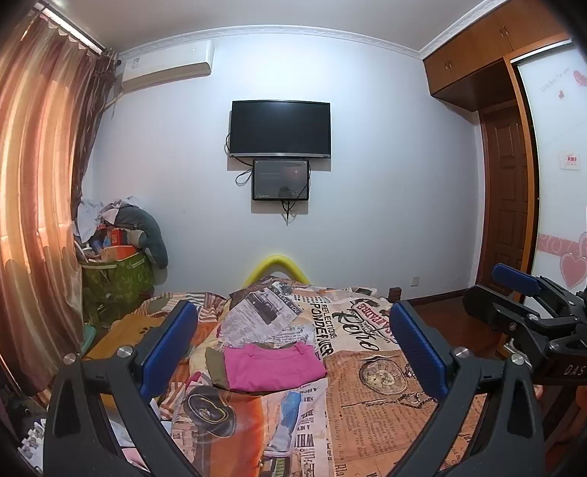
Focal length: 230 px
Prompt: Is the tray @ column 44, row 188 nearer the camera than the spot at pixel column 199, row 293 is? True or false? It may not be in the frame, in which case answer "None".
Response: None

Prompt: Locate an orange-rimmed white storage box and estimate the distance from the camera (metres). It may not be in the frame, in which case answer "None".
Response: None

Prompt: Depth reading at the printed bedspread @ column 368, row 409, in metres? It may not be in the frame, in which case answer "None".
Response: 0.36 m.

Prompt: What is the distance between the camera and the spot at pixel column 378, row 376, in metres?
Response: 0.48 m.

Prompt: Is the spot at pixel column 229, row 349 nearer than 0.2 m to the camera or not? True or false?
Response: False.

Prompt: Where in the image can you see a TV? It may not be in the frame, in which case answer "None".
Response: column 280, row 129

